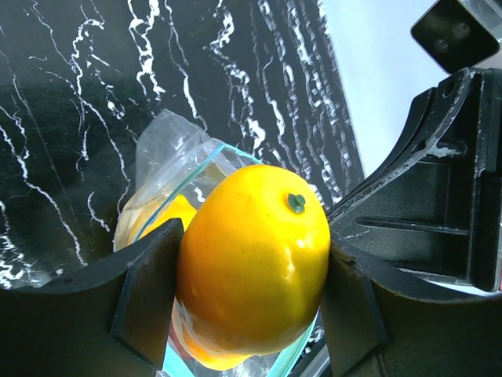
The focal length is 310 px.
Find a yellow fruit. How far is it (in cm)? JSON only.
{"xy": [252, 272], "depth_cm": 10.2}
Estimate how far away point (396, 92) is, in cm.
59.0
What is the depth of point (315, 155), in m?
0.519
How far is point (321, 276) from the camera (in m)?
0.111
